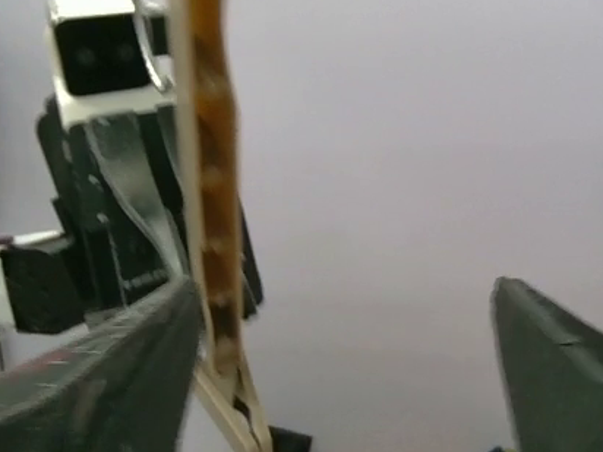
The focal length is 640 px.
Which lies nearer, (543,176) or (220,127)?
(220,127)

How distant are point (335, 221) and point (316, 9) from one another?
0.802 feet

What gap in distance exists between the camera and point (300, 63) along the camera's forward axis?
2.366ft

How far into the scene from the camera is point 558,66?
0.662m

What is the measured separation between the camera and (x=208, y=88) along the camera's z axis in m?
0.142

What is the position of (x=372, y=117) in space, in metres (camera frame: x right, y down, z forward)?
(0.083, -0.124, 0.719)

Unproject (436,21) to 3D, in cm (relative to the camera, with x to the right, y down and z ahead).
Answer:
(15.0, -22.6, 67.8)

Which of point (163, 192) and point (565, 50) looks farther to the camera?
point (565, 50)

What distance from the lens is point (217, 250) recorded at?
185 millimetres

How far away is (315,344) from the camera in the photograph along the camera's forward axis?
2.630ft

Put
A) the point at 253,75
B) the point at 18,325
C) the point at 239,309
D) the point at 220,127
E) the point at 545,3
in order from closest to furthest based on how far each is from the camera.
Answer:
the point at 220,127 < the point at 239,309 < the point at 18,325 < the point at 545,3 < the point at 253,75

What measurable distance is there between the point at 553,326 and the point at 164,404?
0.229 feet

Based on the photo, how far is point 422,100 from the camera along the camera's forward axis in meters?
0.702

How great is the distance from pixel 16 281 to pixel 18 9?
1.569 feet

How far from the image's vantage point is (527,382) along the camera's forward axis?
0.116m

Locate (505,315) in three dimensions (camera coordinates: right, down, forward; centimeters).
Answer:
(4.3, 1.9, 13.1)

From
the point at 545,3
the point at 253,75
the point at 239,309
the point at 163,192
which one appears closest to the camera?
the point at 239,309

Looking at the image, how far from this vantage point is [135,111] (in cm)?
30.8

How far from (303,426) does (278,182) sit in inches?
12.66

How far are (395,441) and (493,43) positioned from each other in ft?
1.657

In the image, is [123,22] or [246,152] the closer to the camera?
[123,22]

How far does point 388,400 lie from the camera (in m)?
0.801

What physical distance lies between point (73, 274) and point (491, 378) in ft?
1.803
